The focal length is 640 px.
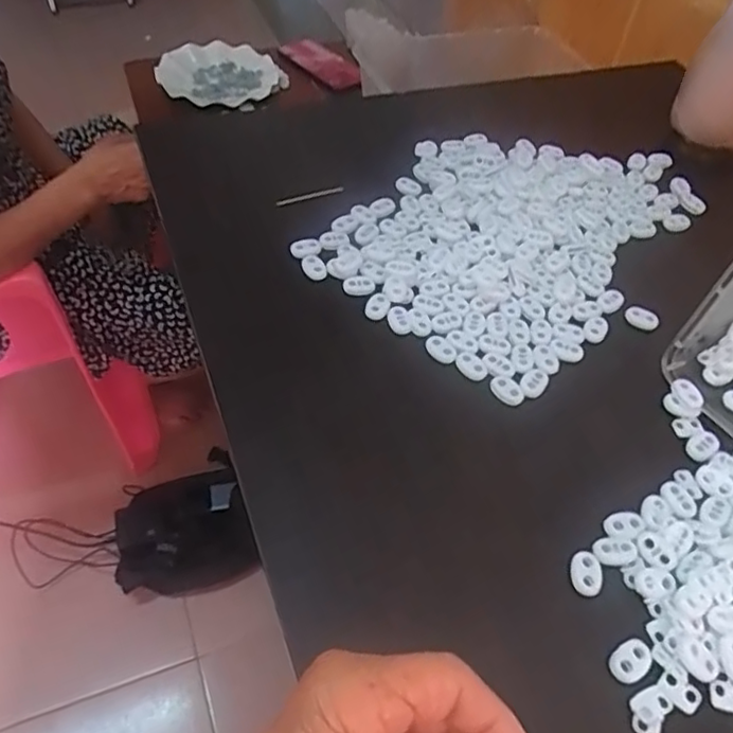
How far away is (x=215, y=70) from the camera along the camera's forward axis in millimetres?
1076

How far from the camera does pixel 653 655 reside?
0.311 meters

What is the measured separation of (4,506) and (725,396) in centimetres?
113.6

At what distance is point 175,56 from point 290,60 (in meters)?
0.195

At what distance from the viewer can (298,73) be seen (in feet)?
3.576

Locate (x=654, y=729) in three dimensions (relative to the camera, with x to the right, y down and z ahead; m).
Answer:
(0.131, 0.166, 0.293)

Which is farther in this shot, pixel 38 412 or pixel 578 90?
pixel 38 412

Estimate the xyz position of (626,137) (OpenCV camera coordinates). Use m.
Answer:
(0.301, -0.265, 0.741)

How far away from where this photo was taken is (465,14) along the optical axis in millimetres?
1307

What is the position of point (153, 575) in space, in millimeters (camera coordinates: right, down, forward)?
(-341, 334, 1023)

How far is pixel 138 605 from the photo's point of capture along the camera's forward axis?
3.460 ft

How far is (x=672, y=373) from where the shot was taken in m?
0.420

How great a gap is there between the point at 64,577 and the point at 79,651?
133mm

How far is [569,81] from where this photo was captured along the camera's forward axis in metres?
0.699

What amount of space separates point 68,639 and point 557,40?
47.75 inches

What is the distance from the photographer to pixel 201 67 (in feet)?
3.491

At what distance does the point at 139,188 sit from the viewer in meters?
0.833

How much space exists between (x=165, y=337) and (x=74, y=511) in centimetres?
37.5

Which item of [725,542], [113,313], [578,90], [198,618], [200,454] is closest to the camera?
[725,542]

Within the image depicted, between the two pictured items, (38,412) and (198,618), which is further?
(38,412)

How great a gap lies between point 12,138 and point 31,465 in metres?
0.872

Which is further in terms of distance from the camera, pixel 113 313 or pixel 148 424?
pixel 148 424

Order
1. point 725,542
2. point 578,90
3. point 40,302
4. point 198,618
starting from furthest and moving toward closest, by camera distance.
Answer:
point 198,618 > point 40,302 > point 578,90 > point 725,542
